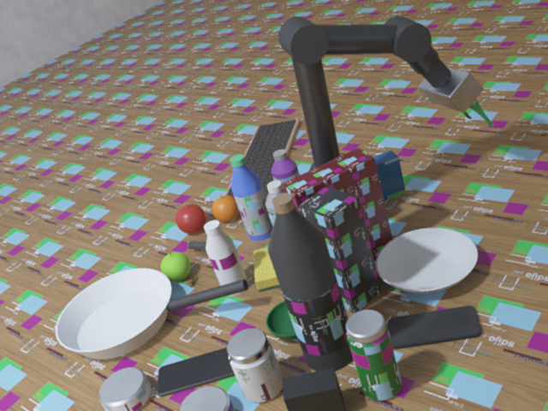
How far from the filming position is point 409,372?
3.304 feet

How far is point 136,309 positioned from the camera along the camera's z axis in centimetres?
133.4

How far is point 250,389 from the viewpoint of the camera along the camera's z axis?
3.343 feet

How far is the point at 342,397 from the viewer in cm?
99.3

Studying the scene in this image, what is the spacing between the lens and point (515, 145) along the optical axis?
147.0 cm

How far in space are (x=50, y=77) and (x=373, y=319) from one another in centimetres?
259.7

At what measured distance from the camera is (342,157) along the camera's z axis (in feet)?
3.912

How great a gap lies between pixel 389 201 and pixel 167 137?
904 millimetres

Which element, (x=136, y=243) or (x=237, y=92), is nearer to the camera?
(x=136, y=243)

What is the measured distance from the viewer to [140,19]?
142.40 inches

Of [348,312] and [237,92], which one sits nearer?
[348,312]

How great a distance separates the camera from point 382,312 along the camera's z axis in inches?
44.68

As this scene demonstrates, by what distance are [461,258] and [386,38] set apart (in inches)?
16.48

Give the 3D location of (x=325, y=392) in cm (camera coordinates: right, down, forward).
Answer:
(7.5, 27.1, 94.2)

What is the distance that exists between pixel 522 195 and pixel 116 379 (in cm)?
85.5

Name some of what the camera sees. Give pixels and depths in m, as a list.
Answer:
- bottle [309, 287]: 0.961 m
- phone [193, 372]: 1.125 m

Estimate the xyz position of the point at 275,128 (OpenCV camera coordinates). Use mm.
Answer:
(4, -220, 1868)

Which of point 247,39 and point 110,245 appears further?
point 247,39
